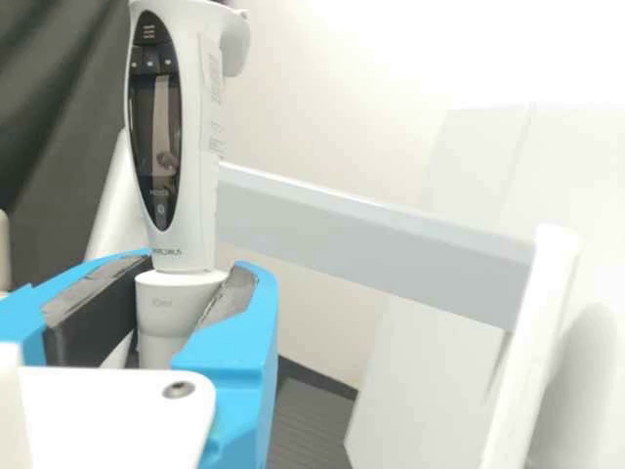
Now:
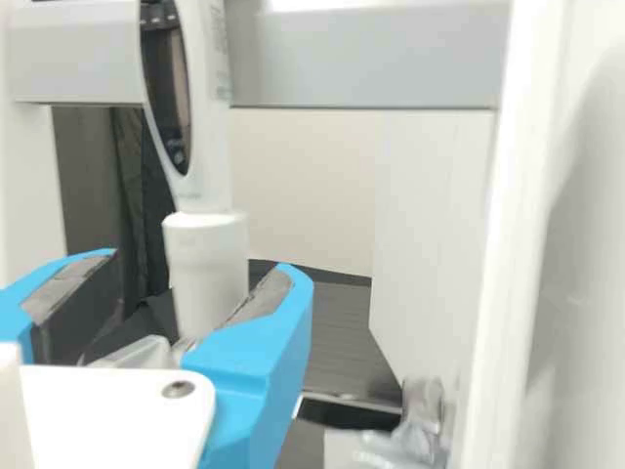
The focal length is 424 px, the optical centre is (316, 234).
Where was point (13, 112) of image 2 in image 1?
[134, 225]
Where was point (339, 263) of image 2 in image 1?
[313, 359]
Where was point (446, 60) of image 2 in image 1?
[480, 290]
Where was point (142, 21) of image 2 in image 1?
moved
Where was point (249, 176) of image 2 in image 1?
[249, 256]
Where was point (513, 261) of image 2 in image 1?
[507, 450]
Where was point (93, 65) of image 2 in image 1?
[215, 214]
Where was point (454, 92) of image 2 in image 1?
[482, 312]
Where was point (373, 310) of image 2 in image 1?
[353, 428]
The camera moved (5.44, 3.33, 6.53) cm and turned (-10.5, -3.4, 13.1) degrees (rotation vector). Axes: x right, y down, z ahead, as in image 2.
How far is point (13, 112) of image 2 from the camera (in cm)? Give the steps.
Same point in image 1: (134, 225)
Lens distortion: small
Without the rotation = (134, 225) rotated by (10.5, 3.4, -13.1) degrees = (155, 187)
Parallax in x = 155 - 13 = 142 px
Pixels from centre = 155 - 316 = -161 px
Depth = (focal length × move right - pixels from centre × move ahead) / parallax = (424 × 5.44 - (-161) × 6.53) / 142 = (2306.56 - (-1051.33)) / 142 = 3357.89 / 142 = 23.6 cm
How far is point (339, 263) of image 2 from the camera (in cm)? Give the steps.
Same point in image 1: (313, 359)
Lens distortion: small
Without the rotation = (313, 359) rotated by (10.5, 3.4, -13.1) degrees = (357, 274)
Parallax in x = 357 - 339 = 18 px
Pixels from centre = 357 - 316 = 41 px
Depth = (focal length × move right - pixels from centre × move ahead) / parallax = (424 × 5.44 - 41 × 6.53) / 18 = (2306.56 - 267.73) / 18 = 2038.83 / 18 = 113.3 cm
